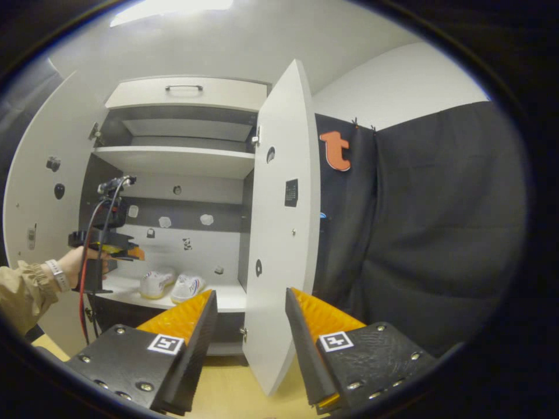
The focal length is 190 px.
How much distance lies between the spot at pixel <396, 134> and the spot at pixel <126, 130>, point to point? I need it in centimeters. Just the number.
137
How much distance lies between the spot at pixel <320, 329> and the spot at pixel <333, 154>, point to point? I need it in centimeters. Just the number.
103
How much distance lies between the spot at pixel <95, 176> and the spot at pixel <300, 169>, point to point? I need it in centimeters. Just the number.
52
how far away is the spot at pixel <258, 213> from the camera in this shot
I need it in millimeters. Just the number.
376
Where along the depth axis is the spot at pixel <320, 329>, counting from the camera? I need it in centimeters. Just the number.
9
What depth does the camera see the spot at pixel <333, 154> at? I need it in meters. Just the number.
0.98
